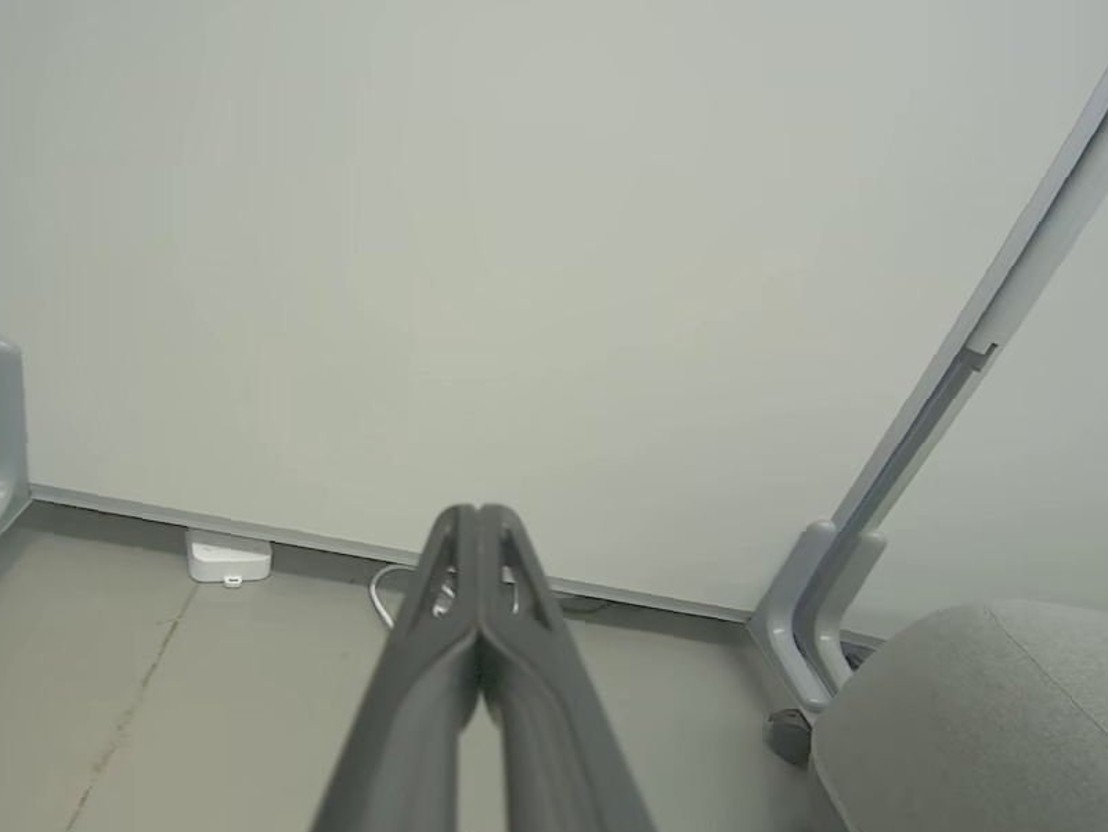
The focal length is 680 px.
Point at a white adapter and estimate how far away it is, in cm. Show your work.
Pixel: (228, 558)
Endpoints: (187, 553), (270, 568)
Span in the image = sqrt((270 - 187)^2 + (568 - 553)^2) = 84 px
True span: about 9.7 cm
Distance from the camera = focal length * true span / span in the image = 680 * 9.7 / 84 = 78.5 cm
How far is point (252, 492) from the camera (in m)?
0.770
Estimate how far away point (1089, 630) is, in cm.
54.3
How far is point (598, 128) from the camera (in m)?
0.610
